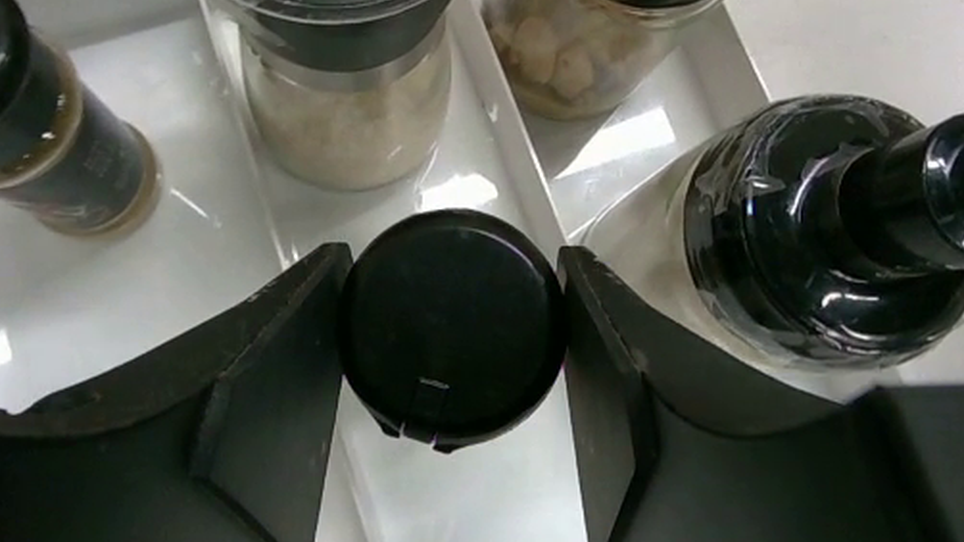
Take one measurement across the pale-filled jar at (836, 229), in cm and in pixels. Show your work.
Actual size: about 5.6 cm
Edges: (756, 115), (922, 351)
Size in pixels = sqrt((922 - 756)^2 + (351 - 115)^2) = 289 px
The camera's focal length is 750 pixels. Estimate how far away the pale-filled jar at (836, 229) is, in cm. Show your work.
Depth = focal length * actual size / size in pixels = 750 * 5.6 / 289 = 14.5 cm
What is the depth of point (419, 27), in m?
0.147
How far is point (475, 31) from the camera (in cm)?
24.8
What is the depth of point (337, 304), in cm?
13.3
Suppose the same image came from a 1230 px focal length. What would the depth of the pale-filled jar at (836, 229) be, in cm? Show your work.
Depth = focal length * actual size / size in pixels = 1230 * 5.6 / 289 = 23.8 cm
